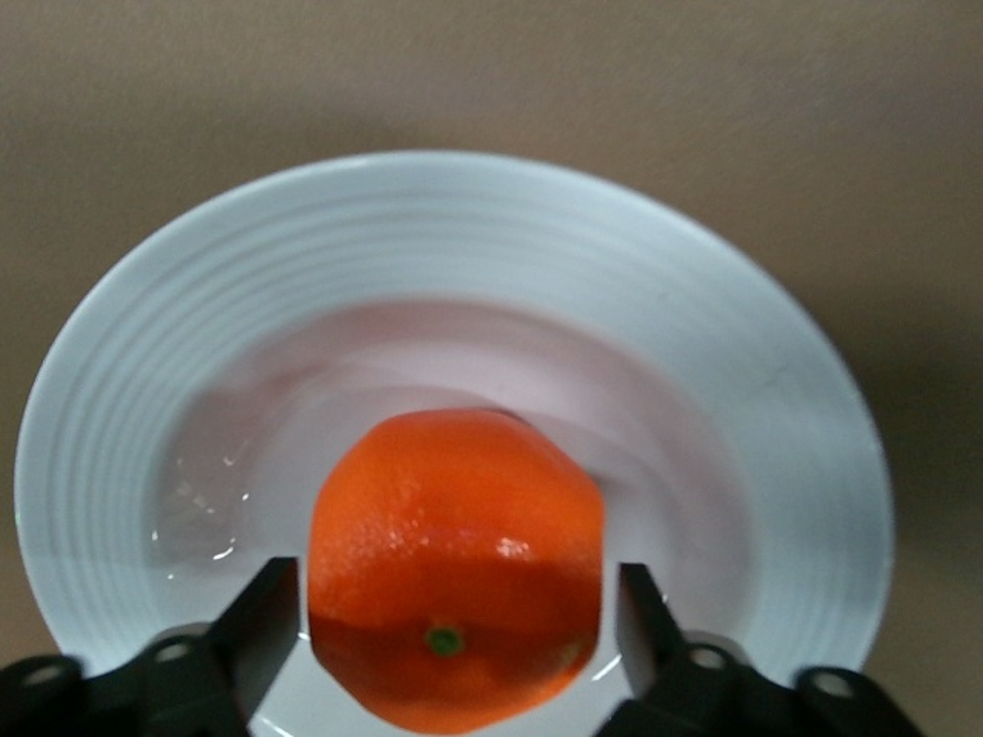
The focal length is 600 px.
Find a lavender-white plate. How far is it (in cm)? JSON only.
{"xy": [463, 215], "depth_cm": 12.9}
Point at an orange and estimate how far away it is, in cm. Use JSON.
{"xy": [453, 561], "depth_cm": 12.3}
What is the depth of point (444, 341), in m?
0.154
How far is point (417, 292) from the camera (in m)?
0.142
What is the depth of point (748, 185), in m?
0.139
